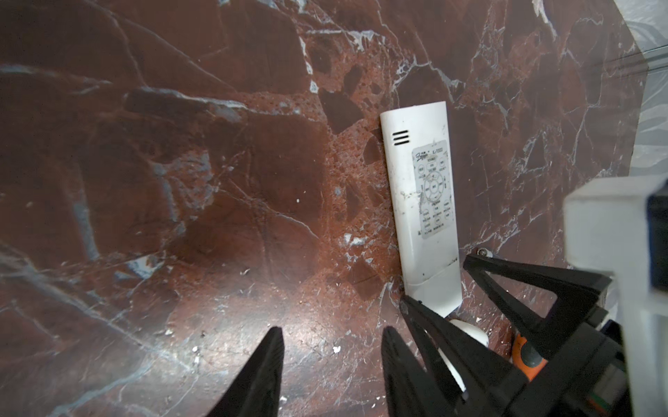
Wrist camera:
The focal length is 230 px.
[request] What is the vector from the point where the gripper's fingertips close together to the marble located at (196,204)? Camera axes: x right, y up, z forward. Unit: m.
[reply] [-0.066, 0.052, 0.020]
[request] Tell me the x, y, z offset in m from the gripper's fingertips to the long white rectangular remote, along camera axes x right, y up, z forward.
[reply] [0.057, 0.095, 0.063]
